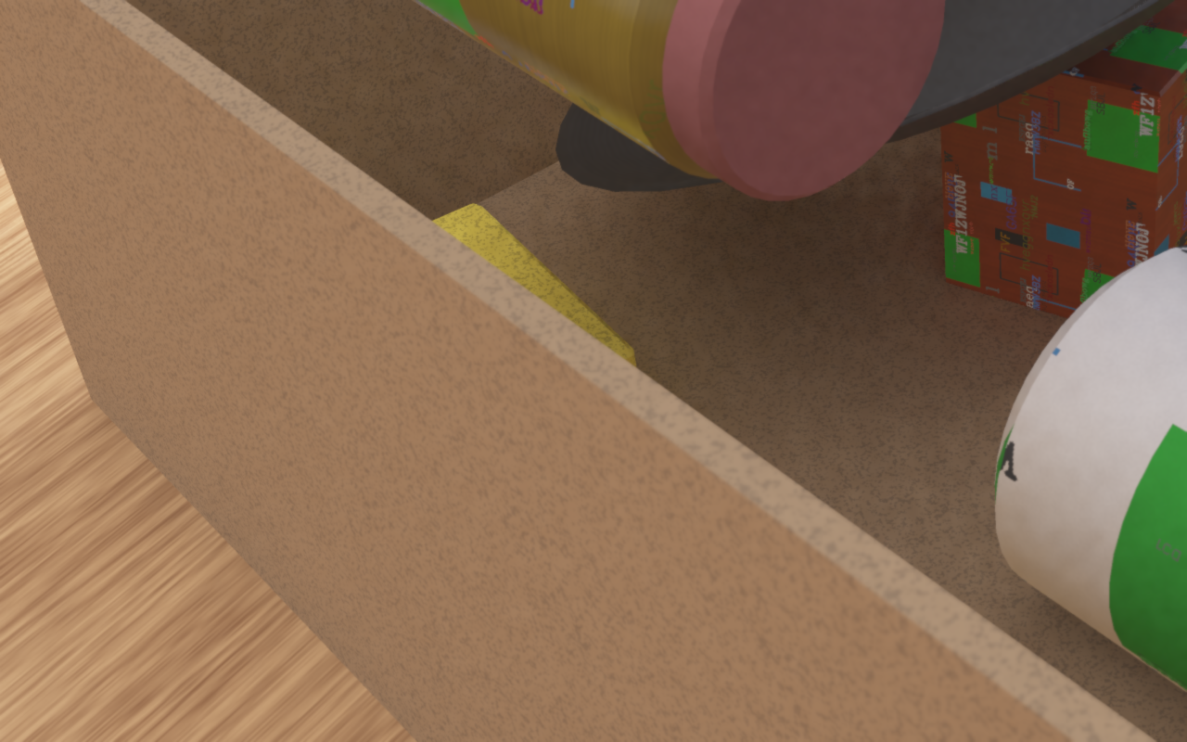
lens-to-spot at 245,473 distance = 48.3 centimetres
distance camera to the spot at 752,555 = 27.6 centimetres
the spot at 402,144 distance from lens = 61.0 centimetres
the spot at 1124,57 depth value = 50.7 centimetres
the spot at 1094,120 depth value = 50.8 centimetres
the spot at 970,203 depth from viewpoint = 55.0 centimetres
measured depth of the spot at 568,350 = 29.9 centimetres
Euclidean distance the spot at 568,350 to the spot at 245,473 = 20.3 centimetres
